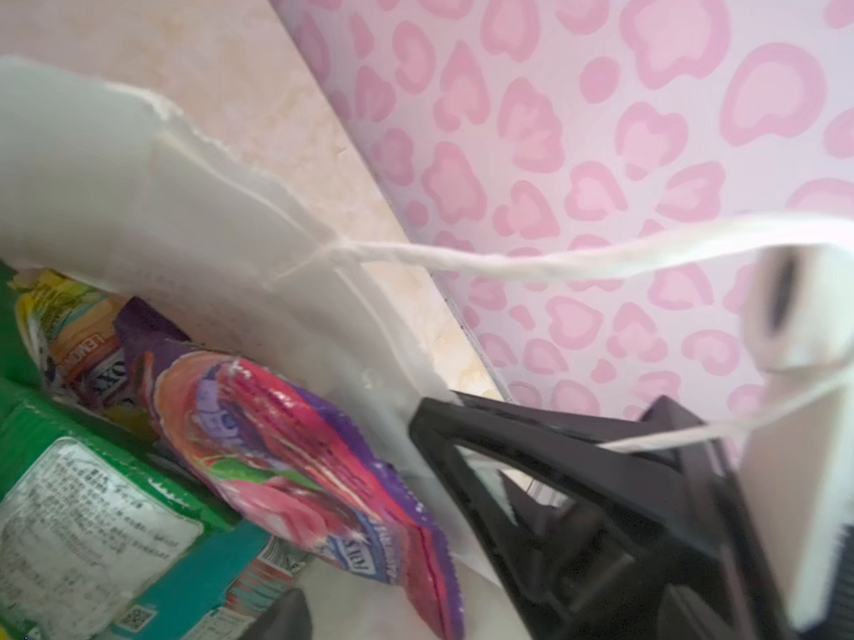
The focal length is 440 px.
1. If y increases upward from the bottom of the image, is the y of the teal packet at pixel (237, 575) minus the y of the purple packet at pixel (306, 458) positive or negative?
negative
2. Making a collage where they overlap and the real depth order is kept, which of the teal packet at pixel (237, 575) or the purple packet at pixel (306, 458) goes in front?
the purple packet
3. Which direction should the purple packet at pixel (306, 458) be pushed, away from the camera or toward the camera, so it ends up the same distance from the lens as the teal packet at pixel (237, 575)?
away from the camera
